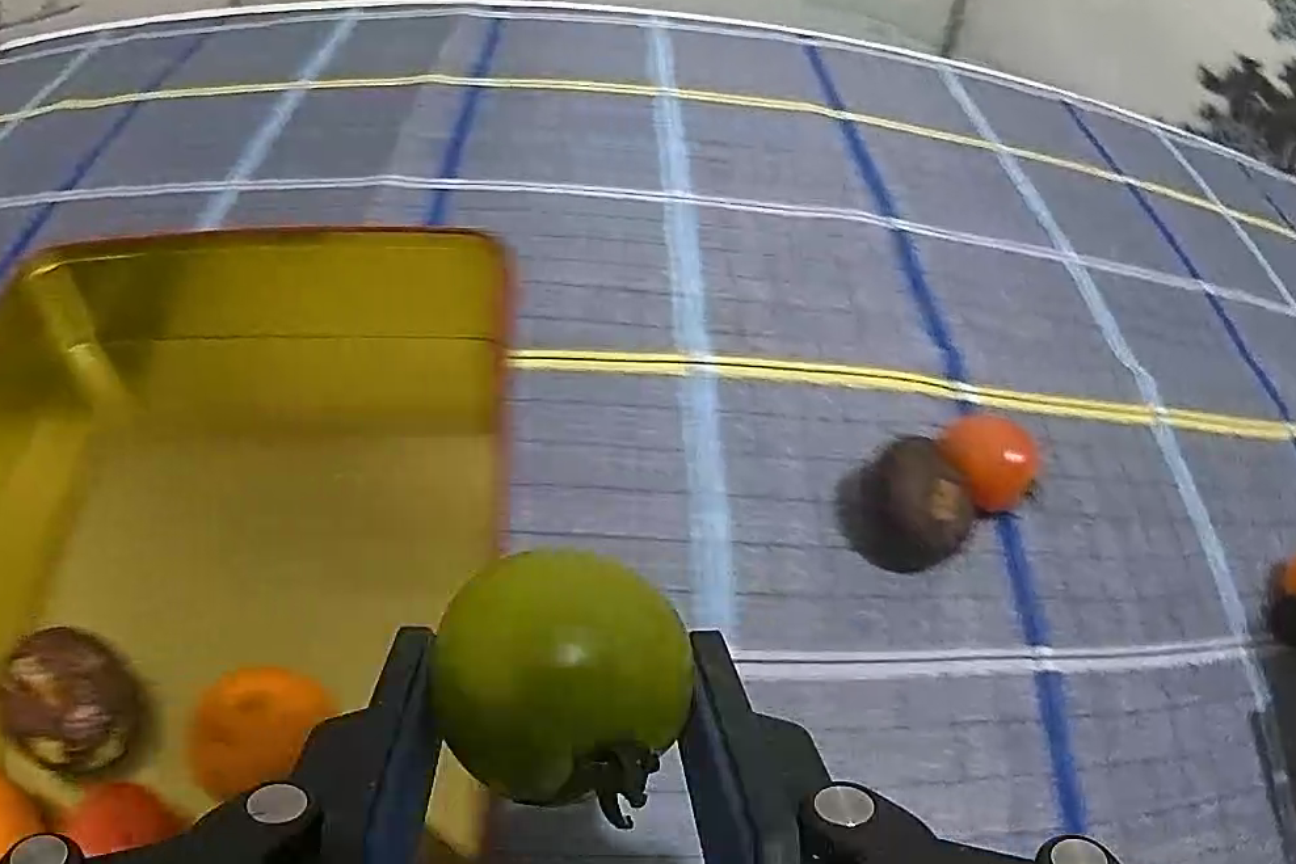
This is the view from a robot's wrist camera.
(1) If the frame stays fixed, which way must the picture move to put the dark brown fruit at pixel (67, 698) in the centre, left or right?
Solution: right
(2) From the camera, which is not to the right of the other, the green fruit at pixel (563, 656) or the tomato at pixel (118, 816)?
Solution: the tomato
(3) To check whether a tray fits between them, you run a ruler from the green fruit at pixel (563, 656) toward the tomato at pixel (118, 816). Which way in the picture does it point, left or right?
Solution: left
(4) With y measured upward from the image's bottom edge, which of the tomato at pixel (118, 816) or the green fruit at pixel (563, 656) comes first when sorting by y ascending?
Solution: the tomato
